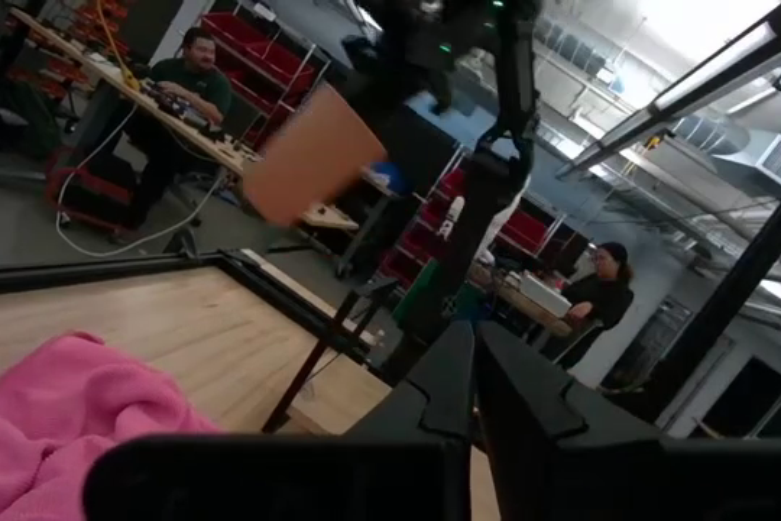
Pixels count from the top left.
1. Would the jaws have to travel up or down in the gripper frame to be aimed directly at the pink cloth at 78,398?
down
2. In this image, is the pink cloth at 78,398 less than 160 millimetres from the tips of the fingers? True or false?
false
